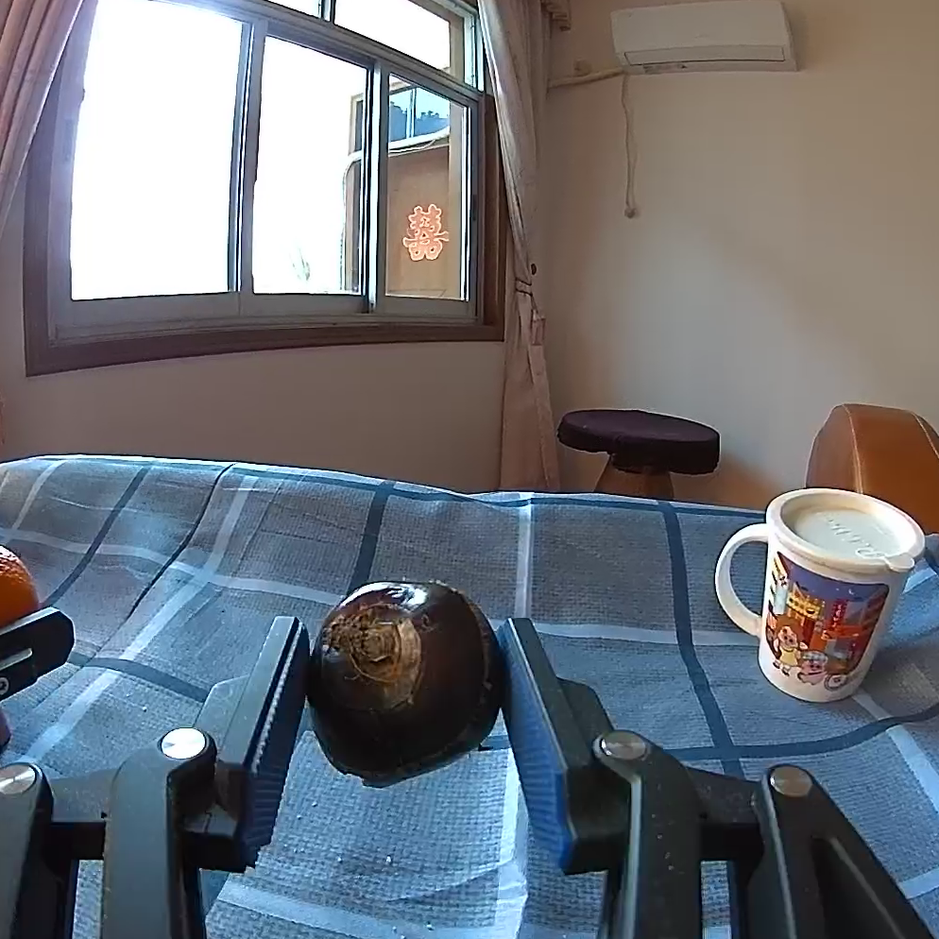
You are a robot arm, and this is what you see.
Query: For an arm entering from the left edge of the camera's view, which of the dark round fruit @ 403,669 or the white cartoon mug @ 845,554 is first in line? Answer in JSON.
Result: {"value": "the dark round fruit"}
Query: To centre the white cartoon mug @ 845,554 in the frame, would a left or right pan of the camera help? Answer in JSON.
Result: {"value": "right"}
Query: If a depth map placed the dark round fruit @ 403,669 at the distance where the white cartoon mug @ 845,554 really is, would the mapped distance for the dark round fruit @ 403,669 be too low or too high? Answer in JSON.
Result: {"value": "too high"}
